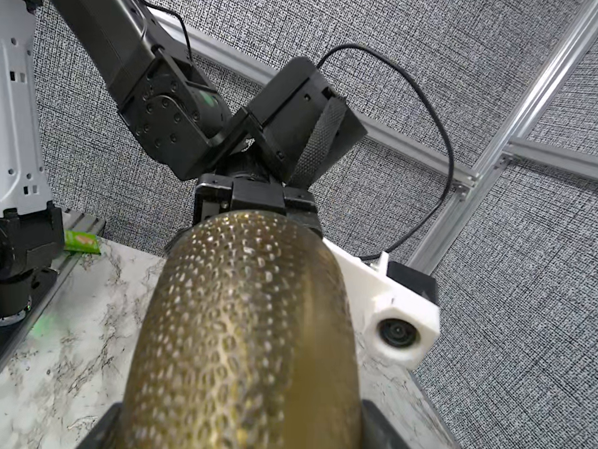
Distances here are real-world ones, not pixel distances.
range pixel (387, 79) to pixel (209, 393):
73.7 centimeters.
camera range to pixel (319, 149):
22.2 centimeters.
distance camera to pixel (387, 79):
70.7 centimeters.
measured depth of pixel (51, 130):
56.4 centimeters.
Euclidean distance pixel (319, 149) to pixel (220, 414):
18.4 centimeters.
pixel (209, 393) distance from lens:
5.9 centimeters.
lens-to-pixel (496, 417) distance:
64.4 centimeters.
